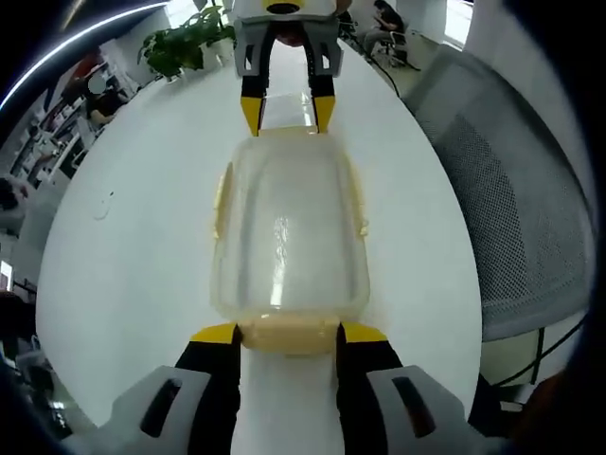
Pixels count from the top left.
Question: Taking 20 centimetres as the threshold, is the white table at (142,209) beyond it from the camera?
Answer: yes

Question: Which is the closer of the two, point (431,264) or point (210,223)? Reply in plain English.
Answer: For point (431,264) versus point (210,223), closer to the camera is point (431,264).

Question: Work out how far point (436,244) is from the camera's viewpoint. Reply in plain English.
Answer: The depth of point (436,244) is 17.6 centimetres.

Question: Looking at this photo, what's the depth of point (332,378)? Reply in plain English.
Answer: Point (332,378) sits 13.6 centimetres from the camera.

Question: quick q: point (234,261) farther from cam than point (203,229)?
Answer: no

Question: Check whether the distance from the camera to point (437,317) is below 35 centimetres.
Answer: yes

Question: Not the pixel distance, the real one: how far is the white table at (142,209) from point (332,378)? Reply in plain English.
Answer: The vector from the white table at (142,209) to point (332,378) has a length of 33.3 centimetres.

